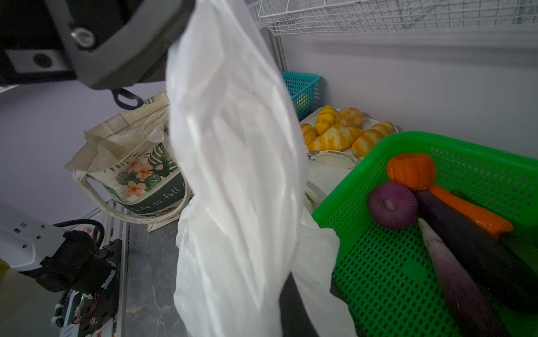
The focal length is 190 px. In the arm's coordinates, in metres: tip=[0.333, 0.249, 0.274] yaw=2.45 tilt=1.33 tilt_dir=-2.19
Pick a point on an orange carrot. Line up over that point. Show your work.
Orange carrot: at (472, 214)
Going straight down, the gripper lands: below the picture
Gap right in the picture ≈ 0.252 m
Gap up in the picture ≈ 0.124 m
Picture right, in the arm's axes = (cos(yaw), sin(yaw)) = (cos(2.45), sin(2.45)) = (-0.770, 0.638)
Picture up, in the arm's axes = (-sin(yaw), cos(yaw)) = (-0.638, -0.770)
Move = gap right · picture right + gap up · picture up = 0.252 · (-0.770, 0.638) + 0.124 · (-0.638, -0.770) = (-0.273, 0.065) m
New position = tip + move = (0.333, 0.249) + (-0.273, 0.065) = (0.060, 0.314) m
Length of the move = √((-0.273)² + 0.065²) = 0.281 m
Lined up already (within 0.02 m)? 0.281 ≥ 0.02, so no
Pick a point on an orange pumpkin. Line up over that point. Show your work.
Orange pumpkin: at (412, 170)
Going straight down, the gripper lands: below the picture
Gap right in the picture ≈ 0.195 m
Gap up in the picture ≈ 0.189 m
Picture right, in the arm's axes = (cos(yaw), sin(yaw)) = (cos(2.45), sin(2.45)) = (-0.770, 0.638)
Picture up, in the arm's axes = (-sin(yaw), cos(yaw)) = (-0.638, -0.770)
Move = gap right · picture right + gap up · picture up = 0.195 · (-0.770, 0.638) + 0.189 · (-0.638, -0.770) = (-0.271, -0.021) m
New position = tip + move = (0.333, 0.249) + (-0.271, -0.021) = (0.062, 0.228) m
Length of the move = √((-0.271)² + (-0.021)²) = 0.272 m
Lined up already (within 0.02 m)? 0.272 ≥ 0.02, so no
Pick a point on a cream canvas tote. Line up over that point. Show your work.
Cream canvas tote: at (137, 172)
Going straight down, the gripper lands: below the picture
Gap right in the picture ≈ -0.288 m
Gap up in the picture ≈ 0.229 m
Picture right, in the arm's axes = (cos(yaw), sin(yaw)) = (cos(2.45), sin(2.45)) = (-0.770, 0.638)
Picture up, in the arm's axes = (-sin(yaw), cos(yaw)) = (-0.638, -0.770)
Move = gap right · picture right + gap up · picture up = -0.288 · (-0.770, 0.638) + 0.229 · (-0.638, -0.770) = (0.076, -0.360) m
New position = tip + move = (0.333, 0.249) + (0.076, -0.360) = (0.409, -0.111) m
Length of the move = √(0.076² + (-0.360)²) = 0.368 m
Lined up already (within 0.02 m)? 0.368 ≥ 0.02, so no
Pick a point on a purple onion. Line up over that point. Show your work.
Purple onion: at (391, 205)
Going straight down, the gripper lands: below the picture
Gap right in the picture ≈ 0.147 m
Gap up in the picture ≈ 0.147 m
Picture right, in the arm's axes = (cos(yaw), sin(yaw)) = (cos(2.45), sin(2.45)) = (-0.770, 0.638)
Picture up, in the arm's axes = (-sin(yaw), cos(yaw)) = (-0.638, -0.770)
Move = gap right · picture right + gap up · picture up = 0.147 · (-0.770, 0.638) + 0.147 · (-0.638, -0.770) = (-0.207, -0.019) m
New position = tip + move = (0.333, 0.249) + (-0.207, -0.019) = (0.126, 0.230) m
Length of the move = √((-0.207)² + (-0.019)²) = 0.208 m
Lined up already (within 0.02 m)? 0.208 ≥ 0.02, so no
